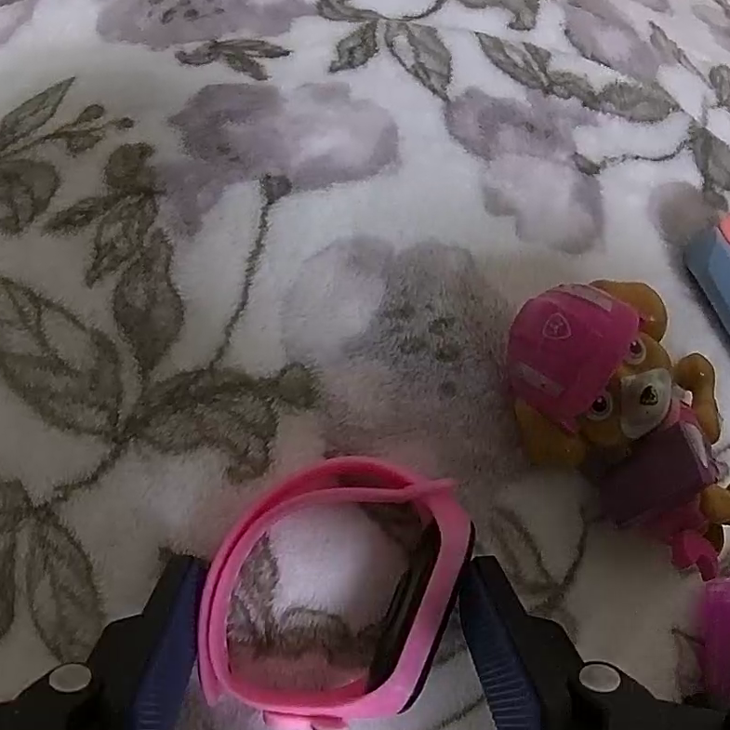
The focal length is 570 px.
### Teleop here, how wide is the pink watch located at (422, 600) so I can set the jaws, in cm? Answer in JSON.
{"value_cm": 4.9}

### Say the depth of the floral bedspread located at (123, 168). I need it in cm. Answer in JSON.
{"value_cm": 14.5}

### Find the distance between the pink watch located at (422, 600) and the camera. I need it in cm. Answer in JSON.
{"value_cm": 10.8}

